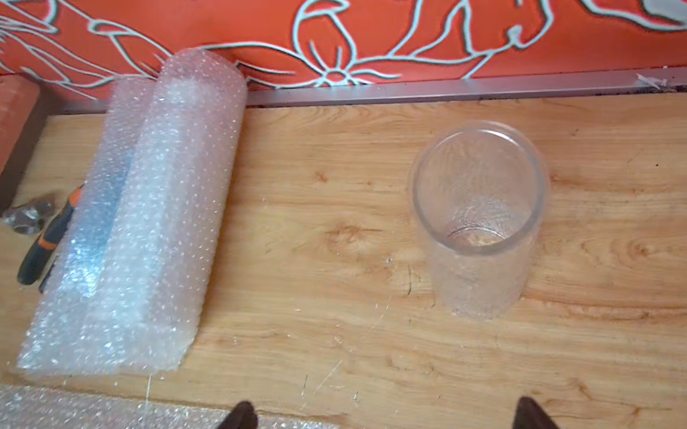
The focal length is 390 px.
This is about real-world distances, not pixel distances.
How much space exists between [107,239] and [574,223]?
0.47m

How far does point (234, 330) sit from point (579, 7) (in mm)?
449

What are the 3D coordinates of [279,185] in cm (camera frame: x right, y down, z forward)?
(-7.1, -3.2, 46.2)

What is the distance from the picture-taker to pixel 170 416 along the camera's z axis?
41.1cm

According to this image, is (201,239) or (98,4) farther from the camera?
(98,4)

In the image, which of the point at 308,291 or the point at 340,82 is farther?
the point at 340,82

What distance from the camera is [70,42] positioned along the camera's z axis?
53.0 centimetres

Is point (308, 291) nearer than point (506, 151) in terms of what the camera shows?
No

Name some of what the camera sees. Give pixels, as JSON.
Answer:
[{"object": "vase", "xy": [479, 222]}]

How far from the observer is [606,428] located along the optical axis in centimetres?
28.9

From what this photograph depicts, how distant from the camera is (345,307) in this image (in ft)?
1.28

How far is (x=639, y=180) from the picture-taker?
33.5cm

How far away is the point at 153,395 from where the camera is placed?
0.43 meters

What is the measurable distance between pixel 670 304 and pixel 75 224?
22.43 inches

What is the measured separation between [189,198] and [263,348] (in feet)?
0.52

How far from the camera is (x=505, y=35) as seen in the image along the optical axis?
1.246ft

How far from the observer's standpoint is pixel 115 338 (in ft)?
1.18

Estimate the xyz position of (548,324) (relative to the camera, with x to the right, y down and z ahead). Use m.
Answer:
(0.179, 0.090, 0.325)
